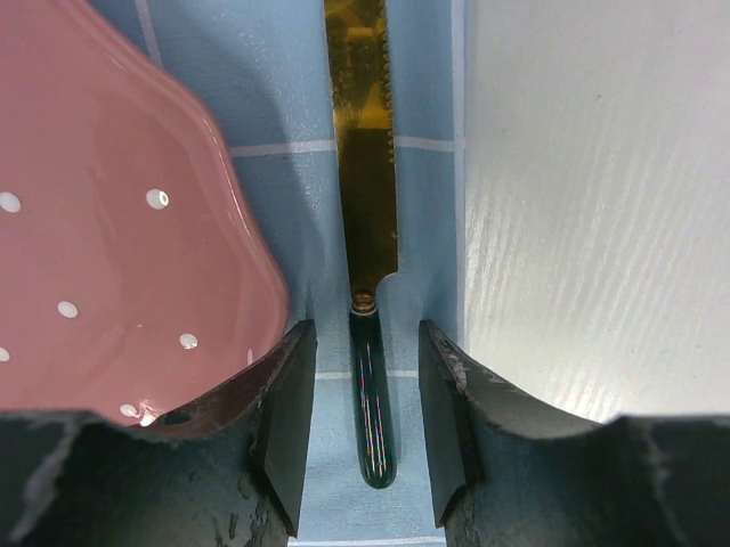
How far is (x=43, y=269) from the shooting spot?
136 millimetres

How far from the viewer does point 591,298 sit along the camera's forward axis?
146 mm

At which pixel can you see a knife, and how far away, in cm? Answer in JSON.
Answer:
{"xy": [367, 171], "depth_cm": 12.5}

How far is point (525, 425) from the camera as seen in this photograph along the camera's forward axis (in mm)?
68

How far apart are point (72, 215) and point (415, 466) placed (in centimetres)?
14.9

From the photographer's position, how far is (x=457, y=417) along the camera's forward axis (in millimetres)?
79

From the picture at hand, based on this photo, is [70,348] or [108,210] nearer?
[108,210]

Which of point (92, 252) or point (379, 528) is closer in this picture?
point (92, 252)

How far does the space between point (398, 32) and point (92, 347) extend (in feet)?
0.454

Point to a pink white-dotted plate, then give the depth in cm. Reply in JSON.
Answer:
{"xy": [102, 251], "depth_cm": 13.3}

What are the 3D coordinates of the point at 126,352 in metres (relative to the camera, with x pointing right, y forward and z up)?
(-0.084, 0.150, -0.027)

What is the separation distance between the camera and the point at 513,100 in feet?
0.394

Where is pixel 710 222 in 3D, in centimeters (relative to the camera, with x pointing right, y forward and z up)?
(10.3, 13.4, 1.5)

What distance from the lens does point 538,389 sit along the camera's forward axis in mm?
164

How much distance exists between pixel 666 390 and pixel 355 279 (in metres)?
0.124

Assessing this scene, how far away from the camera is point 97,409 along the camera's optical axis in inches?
6.38

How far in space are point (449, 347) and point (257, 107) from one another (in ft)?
0.273

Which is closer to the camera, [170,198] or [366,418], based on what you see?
[170,198]

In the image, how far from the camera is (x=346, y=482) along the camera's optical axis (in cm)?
18.1
